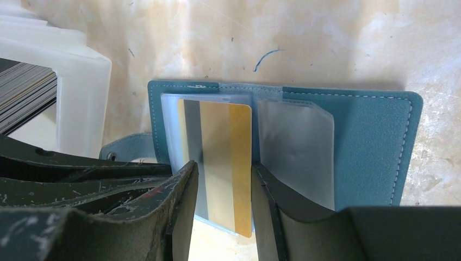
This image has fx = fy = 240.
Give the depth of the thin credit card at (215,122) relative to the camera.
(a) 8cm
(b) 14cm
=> b
